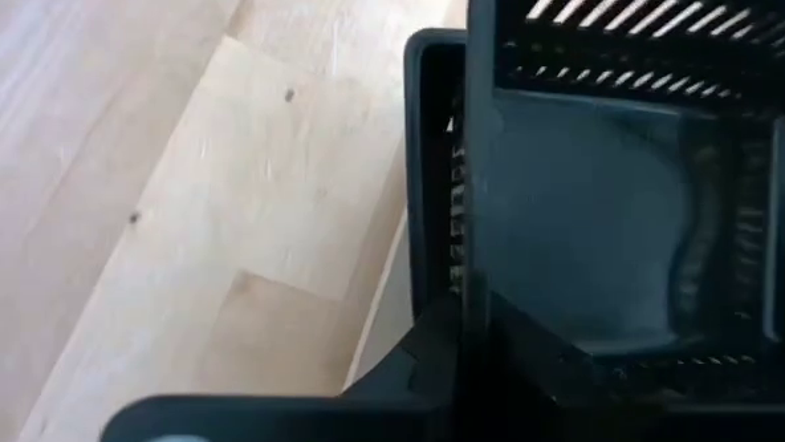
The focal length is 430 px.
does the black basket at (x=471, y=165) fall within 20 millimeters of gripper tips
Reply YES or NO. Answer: NO
